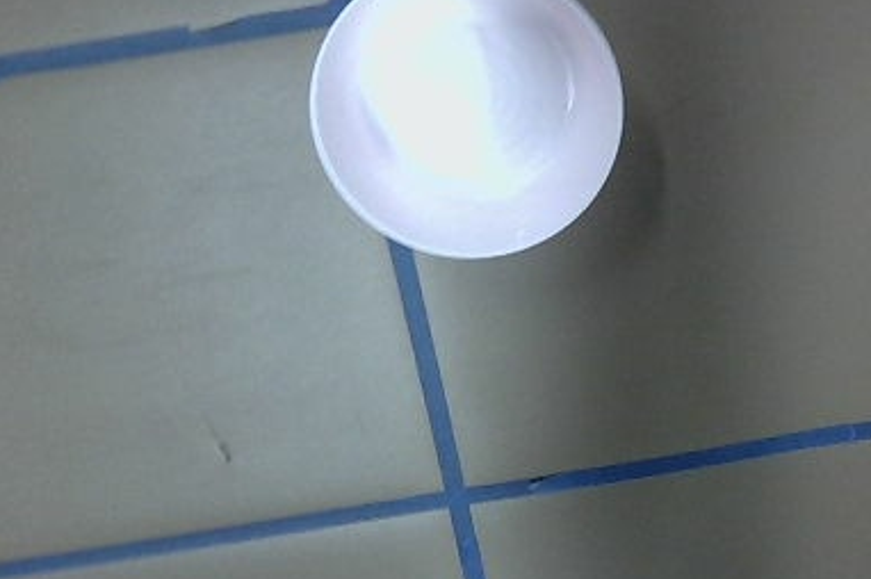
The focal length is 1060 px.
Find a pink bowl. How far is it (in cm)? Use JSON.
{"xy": [466, 108], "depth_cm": 45.1}
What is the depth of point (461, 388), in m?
0.499
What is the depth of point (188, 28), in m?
0.437
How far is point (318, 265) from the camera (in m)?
0.474
